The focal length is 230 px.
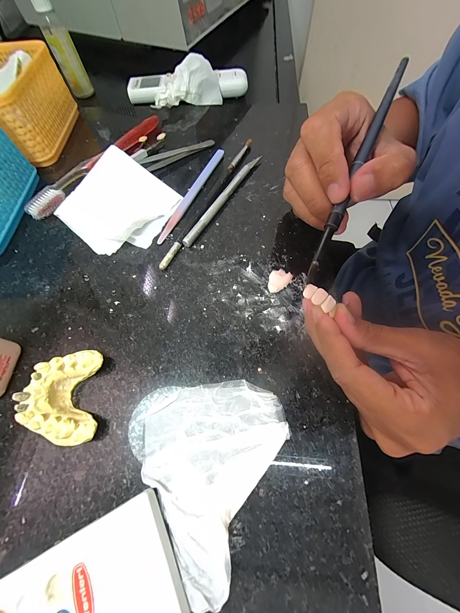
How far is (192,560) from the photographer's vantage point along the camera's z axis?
0.389ft

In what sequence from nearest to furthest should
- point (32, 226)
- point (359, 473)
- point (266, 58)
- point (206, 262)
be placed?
point (359, 473), point (206, 262), point (32, 226), point (266, 58)

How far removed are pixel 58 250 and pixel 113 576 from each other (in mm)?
232

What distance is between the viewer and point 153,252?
0.207 m

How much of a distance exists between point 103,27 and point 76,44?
0.146 metres

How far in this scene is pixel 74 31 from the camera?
15.53 inches

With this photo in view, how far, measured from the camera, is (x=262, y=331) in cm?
17.1

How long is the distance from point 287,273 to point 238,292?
0.045 metres

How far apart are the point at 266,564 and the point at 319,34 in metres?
1.199

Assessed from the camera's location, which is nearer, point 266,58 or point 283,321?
point 283,321

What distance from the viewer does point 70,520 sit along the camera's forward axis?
12.8cm

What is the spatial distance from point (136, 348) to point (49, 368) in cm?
5.2

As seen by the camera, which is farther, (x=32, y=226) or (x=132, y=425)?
(x=32, y=226)

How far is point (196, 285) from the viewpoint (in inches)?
7.50

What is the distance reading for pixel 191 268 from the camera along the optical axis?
0.649 ft

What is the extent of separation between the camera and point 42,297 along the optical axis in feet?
0.624

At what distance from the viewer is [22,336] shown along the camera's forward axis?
0.176 metres

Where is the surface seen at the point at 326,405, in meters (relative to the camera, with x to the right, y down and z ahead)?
(0.062, 0.064, 0.148)

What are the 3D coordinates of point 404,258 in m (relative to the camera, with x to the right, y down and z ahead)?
(0.214, -0.059, 0.280)

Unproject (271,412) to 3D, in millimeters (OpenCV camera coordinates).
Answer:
(27, 68, 147)

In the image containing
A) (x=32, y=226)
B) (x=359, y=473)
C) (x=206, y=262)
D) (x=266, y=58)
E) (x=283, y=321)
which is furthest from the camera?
(x=266, y=58)

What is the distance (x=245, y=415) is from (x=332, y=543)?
0.075 metres

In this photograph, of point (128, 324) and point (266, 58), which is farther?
point (266, 58)
